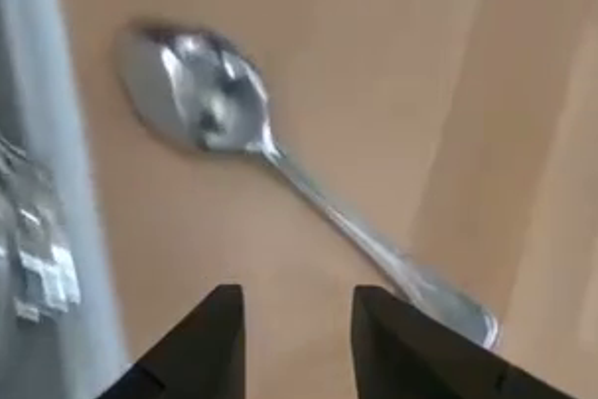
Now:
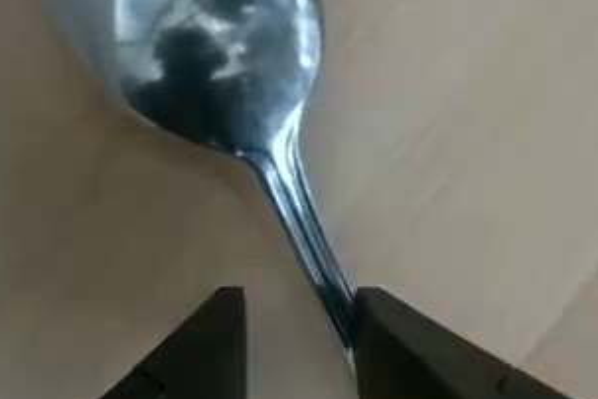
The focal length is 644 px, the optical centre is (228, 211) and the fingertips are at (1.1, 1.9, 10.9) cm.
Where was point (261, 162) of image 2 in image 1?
[260, 150]
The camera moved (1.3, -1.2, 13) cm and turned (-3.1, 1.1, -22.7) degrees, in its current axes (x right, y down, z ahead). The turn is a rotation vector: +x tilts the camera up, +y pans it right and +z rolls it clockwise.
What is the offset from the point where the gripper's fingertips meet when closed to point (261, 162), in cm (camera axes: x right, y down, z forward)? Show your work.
Match in image 1: (260, 150)
Lens distortion: too large to triangulate
Depth by eye ≈ 10.1 cm
Right of the camera = (x - centre x) · depth / focal length = (261 - 228) · 10.1 / 644 = 0.5 cm
Down from the camera = (y - centre y) · depth / focal length = (162 - 211) · 10.1 / 644 = -0.8 cm
From the fingertips = (right, down, depth) - fingertips = (0.5, -0.8, 10.1) - (1.1, 1.9, 10.9) = (-0.6, -2.7, -0.8) cm
Between the fingers? no
